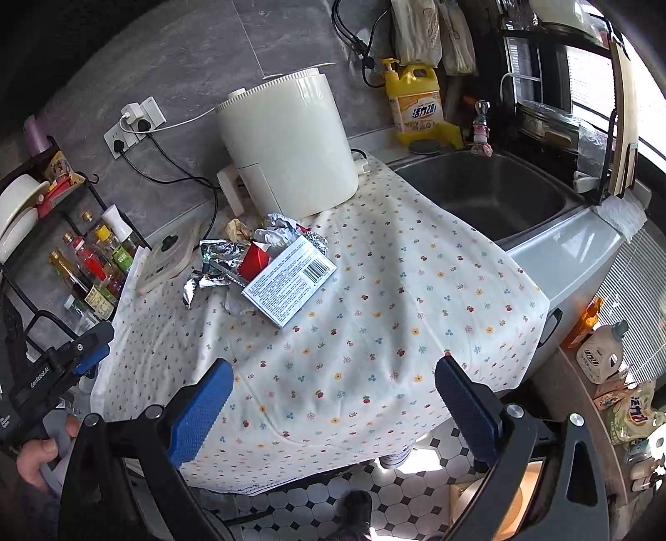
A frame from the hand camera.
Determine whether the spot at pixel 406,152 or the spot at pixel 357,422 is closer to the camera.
The spot at pixel 357,422.
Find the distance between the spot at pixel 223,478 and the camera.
About 28.8 cm.
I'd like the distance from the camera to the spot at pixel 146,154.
About 45.5 cm.
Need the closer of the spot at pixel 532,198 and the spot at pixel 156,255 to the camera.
The spot at pixel 532,198.
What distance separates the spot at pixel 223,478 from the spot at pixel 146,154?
About 72.0 cm.
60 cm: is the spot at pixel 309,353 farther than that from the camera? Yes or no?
No.
